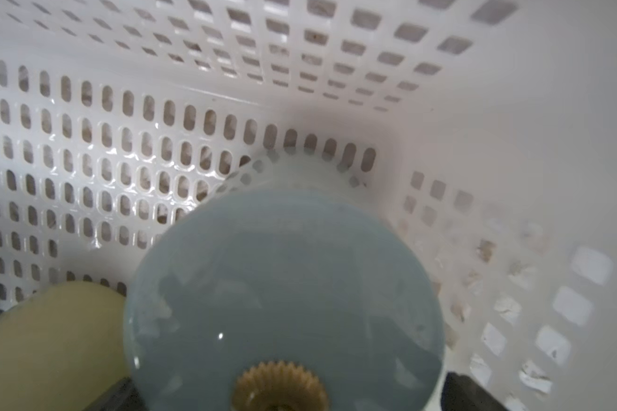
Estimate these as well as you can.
[request] If the camera had to face the basket at pixel column 139, row 65 squarely, which way would it rotate, left or right?
[reply] left
[request] Taking x to grow rightward, would the offset dx = x_centre - x_object for the basket at pixel column 139, row 65 be negative or positive?
[reply] positive
